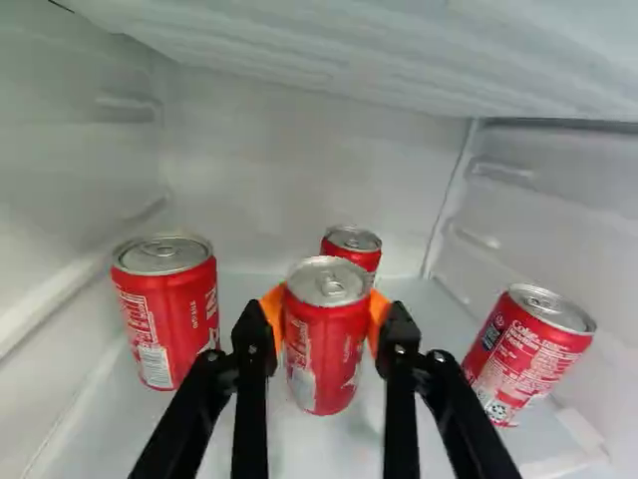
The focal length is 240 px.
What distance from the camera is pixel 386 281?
0.369 meters

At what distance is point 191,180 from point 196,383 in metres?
0.242

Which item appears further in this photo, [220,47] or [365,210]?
[365,210]

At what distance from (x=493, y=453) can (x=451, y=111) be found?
29.3cm

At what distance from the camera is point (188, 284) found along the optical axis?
0.469 feet

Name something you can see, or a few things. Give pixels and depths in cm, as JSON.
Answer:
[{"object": "larger-looking red can", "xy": [165, 314], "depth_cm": 14.3}, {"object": "tilted red can", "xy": [528, 350], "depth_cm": 15.6}, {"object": "ceiling", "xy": [370, 49], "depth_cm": 11.5}]

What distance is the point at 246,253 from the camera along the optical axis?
1.066 ft

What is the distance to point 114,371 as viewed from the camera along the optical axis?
180mm

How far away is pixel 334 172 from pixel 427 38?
21.3cm

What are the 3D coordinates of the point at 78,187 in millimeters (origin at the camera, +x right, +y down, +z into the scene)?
(-164, -41, 151)

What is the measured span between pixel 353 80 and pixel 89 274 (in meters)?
0.240

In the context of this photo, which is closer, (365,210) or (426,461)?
(426,461)

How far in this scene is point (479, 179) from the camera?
309mm

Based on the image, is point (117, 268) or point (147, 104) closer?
point (117, 268)

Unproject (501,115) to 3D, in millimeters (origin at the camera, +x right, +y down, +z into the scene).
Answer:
(166, -130, 226)

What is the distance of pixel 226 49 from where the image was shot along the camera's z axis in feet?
0.512

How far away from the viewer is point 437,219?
35.7 centimetres

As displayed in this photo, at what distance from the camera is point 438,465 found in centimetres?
16.1
